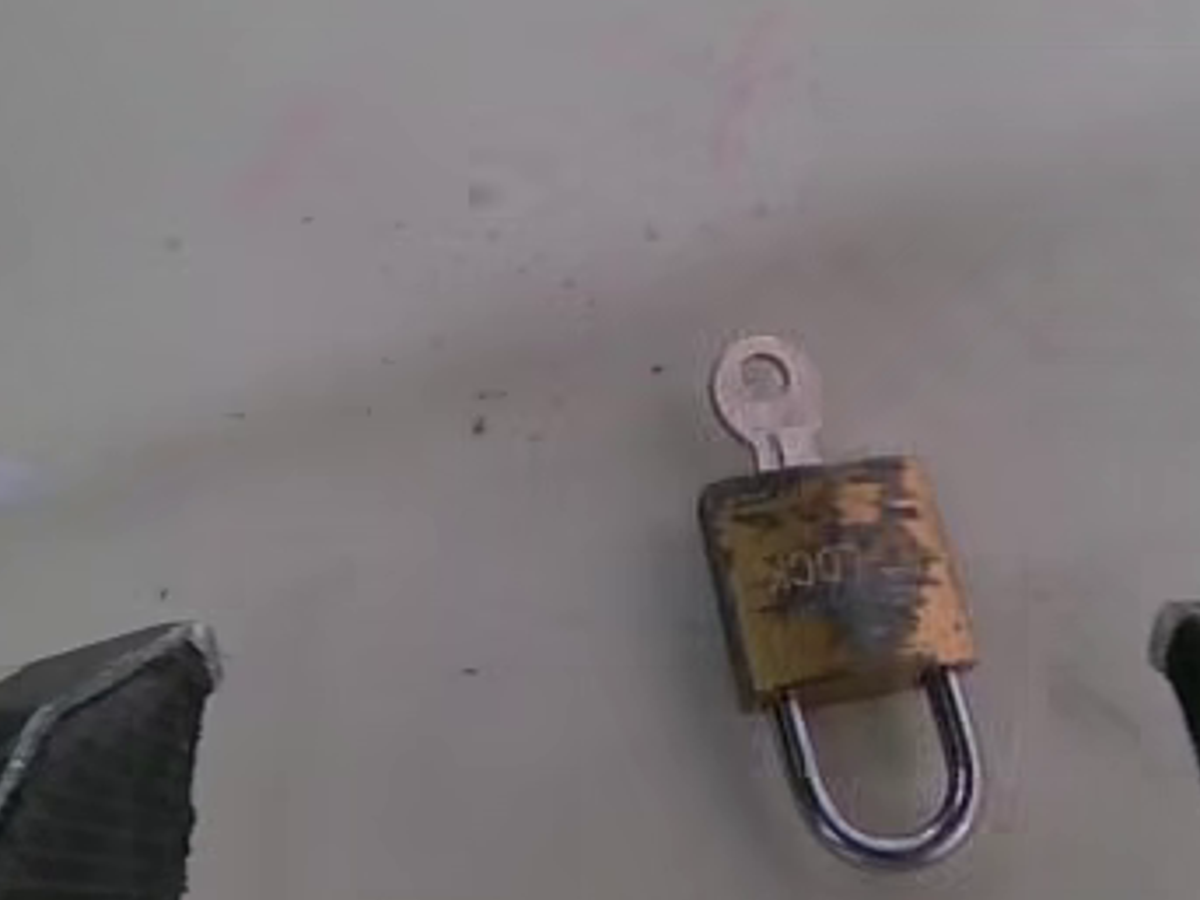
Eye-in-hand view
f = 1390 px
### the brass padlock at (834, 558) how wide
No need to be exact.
Close to 2 cm.

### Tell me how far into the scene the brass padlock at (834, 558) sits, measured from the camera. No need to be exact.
Approximately 14 cm.

